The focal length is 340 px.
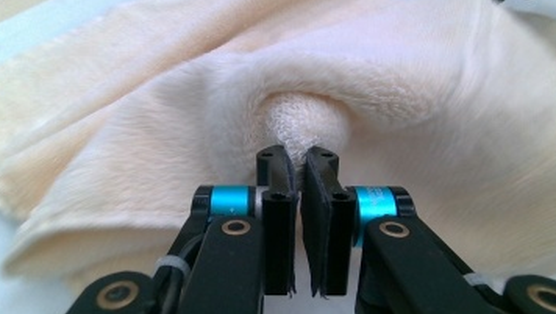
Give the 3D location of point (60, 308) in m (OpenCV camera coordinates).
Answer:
(-0.105, 0.073, 0.157)

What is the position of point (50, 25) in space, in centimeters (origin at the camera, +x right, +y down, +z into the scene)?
(-19.8, -11.4, 28.3)

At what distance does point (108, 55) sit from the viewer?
10.38 inches

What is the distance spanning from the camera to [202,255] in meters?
0.063

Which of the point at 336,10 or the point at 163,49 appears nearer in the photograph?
the point at 163,49

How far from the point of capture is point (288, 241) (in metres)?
0.084

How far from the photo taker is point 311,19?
30.6cm

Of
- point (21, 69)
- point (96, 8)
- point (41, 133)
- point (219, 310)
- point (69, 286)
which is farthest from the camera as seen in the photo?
point (96, 8)

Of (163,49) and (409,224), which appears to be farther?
(163,49)

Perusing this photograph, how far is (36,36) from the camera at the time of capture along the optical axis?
27.3cm

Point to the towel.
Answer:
[413,88]

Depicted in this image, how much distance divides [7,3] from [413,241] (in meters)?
0.398

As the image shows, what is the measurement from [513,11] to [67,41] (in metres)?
0.404

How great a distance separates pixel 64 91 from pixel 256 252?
0.789 ft

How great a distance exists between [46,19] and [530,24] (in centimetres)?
43.7

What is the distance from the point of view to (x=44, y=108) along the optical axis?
0.228 meters

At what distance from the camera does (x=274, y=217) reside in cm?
8.2

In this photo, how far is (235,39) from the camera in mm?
273
